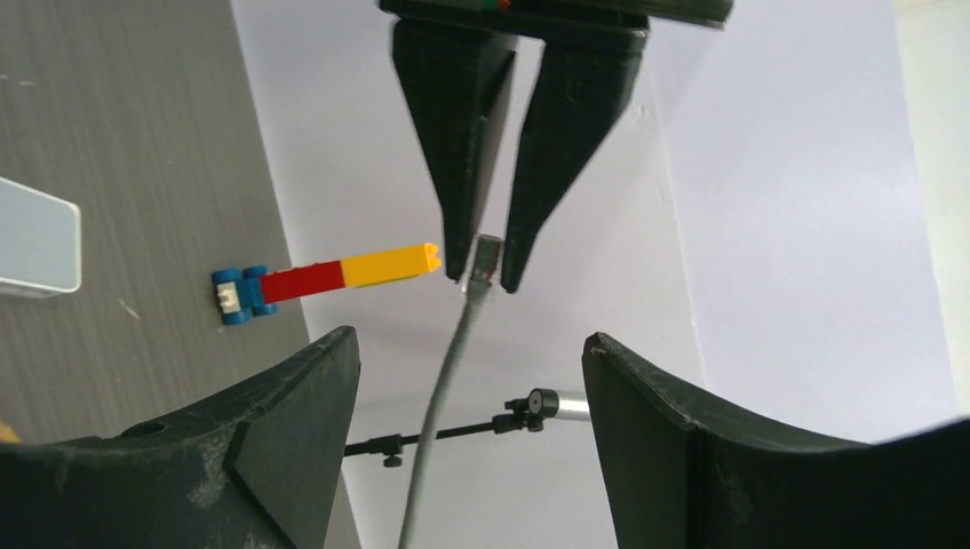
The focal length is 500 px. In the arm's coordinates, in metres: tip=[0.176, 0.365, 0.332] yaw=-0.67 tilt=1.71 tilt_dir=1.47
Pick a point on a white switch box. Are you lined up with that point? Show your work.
White switch box: at (38, 216)
Spot straight below the gripper: left of the image
Gap right in the image ≈ -0.081 m, ignoring height (the point only appears right of the landing spot because of the viewpoint)
Gap up in the image ≈ 0.195 m
Image right, in the arm's axes = (cos(yaw), sin(yaw)) = (cos(-0.67), sin(-0.67)) = (0.784, -0.621)
Image up, in the arm's axes = (-sin(yaw), cos(yaw)) = (0.621, 0.784)
Move = gap right * image right + gap up * image up = -0.081 * (0.784, -0.621) + 0.195 * (0.621, 0.784) = (0.058, 0.203) m
Goal = tip + move = (0.176, 0.365) + (0.058, 0.203) = (0.234, 0.568) m
Length of the move = sqrt(0.058^2 + 0.203^2) = 0.211 m
Lined up (within 0.02 m)? 0.211 >= 0.02, so no
